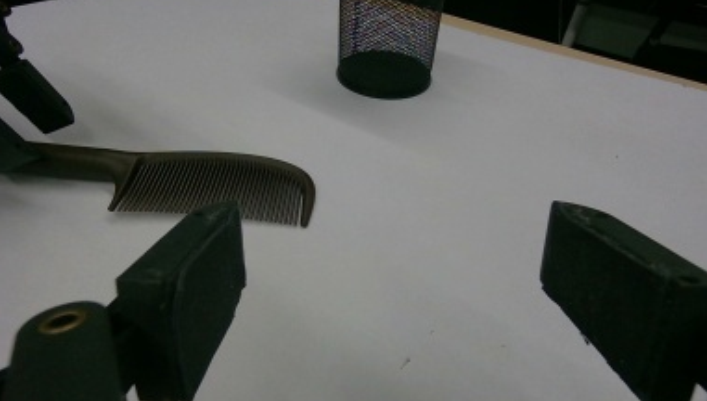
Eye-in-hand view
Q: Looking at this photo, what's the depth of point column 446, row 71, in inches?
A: That's 14.6 inches.
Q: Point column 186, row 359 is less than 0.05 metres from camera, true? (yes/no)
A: no
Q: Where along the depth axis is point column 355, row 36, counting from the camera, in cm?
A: About 30.5 centimetres from the camera.
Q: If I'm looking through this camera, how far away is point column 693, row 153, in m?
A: It's roughly 0.295 metres from the lens.
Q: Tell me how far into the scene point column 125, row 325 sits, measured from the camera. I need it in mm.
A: Estimated at 63 millimetres.
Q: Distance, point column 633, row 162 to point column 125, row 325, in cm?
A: Straight line: 32.4 centimetres.
